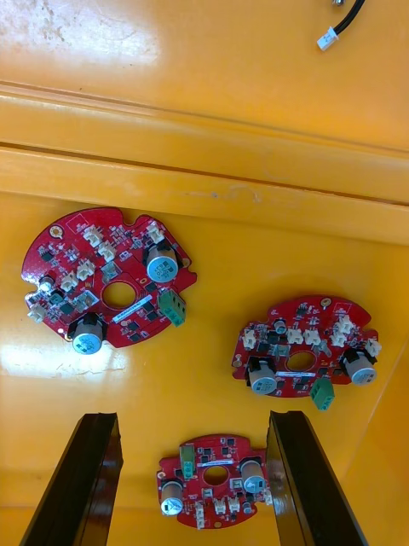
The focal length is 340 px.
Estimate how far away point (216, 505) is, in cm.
26.6
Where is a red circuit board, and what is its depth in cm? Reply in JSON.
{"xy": [60, 249], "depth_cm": 17.5}
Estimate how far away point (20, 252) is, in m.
0.18
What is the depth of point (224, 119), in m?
0.17
